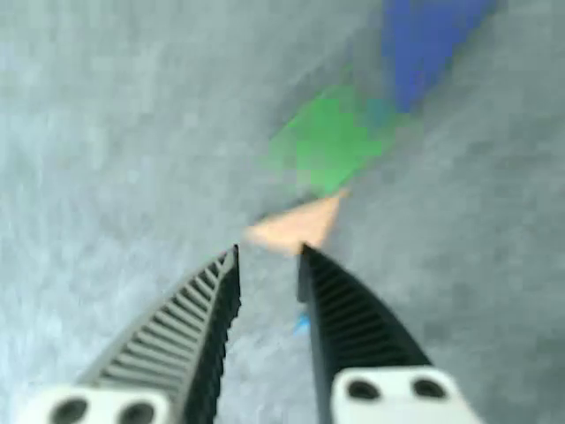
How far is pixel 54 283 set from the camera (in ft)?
0.625

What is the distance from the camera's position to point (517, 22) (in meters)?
0.149

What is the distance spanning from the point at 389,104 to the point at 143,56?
102 mm

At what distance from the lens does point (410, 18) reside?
0.149 meters

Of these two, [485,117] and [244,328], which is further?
[244,328]

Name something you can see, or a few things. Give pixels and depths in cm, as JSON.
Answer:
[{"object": "tan triangle", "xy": [296, 225], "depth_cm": 16.6}]

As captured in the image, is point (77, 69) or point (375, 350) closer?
point (375, 350)

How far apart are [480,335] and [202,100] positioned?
0.167 meters

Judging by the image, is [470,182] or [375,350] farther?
[470,182]

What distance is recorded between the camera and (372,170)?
169 mm

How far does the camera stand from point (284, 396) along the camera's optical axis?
8.00 inches

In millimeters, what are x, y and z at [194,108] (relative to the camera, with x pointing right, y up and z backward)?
(-33, 41, -168)

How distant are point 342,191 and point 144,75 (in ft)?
0.314

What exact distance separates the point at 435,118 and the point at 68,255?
0.172 meters

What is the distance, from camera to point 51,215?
182mm

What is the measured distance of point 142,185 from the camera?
0.582ft

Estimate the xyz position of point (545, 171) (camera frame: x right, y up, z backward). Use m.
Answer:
(0.112, 0.015, -0.166)

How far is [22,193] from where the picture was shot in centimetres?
18.0
